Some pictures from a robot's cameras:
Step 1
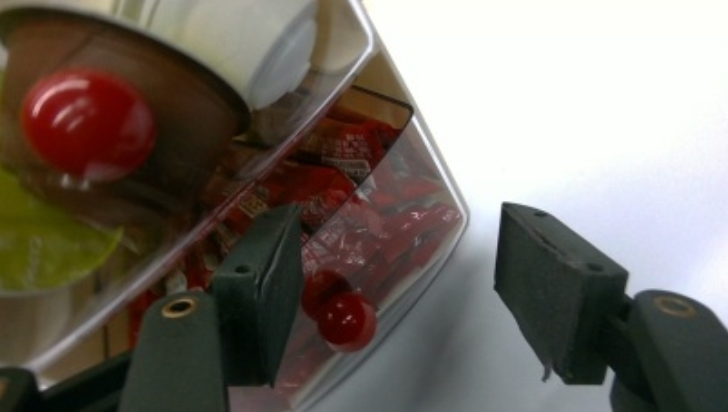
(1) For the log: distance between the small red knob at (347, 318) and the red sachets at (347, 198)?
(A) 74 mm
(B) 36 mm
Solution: B
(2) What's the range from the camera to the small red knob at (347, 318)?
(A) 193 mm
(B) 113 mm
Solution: B
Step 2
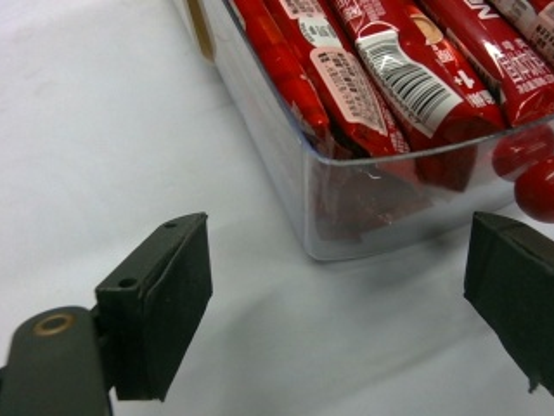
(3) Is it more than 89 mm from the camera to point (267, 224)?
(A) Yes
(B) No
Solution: A
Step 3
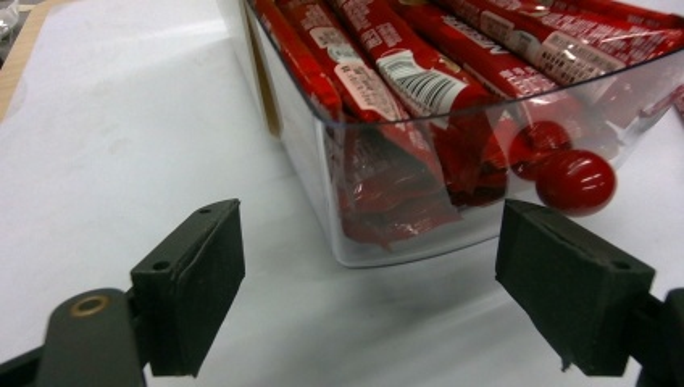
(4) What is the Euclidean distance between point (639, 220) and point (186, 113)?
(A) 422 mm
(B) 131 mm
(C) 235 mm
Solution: C
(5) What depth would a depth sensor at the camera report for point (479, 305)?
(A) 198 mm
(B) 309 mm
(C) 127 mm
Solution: C
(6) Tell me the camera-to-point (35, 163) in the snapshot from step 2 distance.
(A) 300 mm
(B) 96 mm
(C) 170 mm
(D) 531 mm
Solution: C
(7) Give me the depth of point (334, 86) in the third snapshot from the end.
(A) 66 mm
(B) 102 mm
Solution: B
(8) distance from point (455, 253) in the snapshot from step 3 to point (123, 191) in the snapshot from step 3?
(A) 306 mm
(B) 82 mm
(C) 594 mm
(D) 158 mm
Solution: D
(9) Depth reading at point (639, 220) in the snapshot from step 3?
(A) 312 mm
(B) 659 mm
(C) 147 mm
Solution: C
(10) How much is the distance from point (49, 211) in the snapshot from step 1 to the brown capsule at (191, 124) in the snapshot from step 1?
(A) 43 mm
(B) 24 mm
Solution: A
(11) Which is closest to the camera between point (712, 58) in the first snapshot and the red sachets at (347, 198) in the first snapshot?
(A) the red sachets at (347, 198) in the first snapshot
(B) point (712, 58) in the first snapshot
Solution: A
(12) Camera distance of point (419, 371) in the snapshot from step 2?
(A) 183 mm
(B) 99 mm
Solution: B
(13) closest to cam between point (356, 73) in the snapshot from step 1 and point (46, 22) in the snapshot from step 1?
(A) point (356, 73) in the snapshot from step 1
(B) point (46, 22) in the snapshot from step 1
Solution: B
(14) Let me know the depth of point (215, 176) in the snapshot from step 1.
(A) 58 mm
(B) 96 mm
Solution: B
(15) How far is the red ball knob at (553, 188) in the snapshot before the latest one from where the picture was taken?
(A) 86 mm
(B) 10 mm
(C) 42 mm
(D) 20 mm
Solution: A
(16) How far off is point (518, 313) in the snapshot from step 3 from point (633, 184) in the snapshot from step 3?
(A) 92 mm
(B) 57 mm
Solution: A
